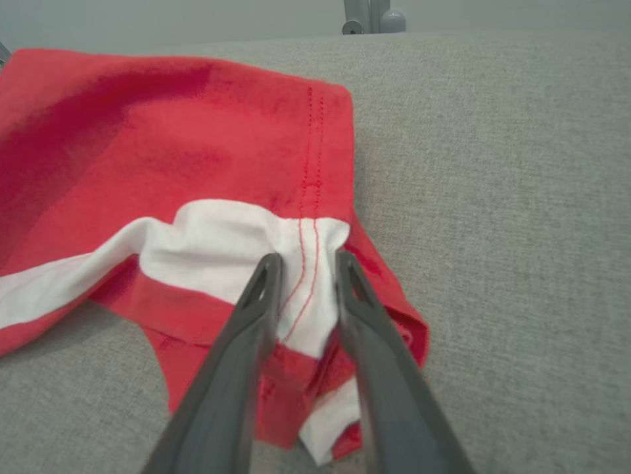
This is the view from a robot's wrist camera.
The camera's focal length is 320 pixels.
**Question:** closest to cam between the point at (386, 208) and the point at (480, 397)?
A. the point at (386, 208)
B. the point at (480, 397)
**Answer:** B.

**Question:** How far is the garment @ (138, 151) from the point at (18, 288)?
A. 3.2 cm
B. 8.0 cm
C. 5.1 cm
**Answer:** B.

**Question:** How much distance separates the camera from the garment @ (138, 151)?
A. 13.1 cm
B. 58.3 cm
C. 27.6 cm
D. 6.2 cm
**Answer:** A.

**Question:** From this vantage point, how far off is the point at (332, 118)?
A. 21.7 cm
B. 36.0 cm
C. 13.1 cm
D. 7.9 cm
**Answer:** C.

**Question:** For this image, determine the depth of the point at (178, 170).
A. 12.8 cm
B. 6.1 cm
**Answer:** A.

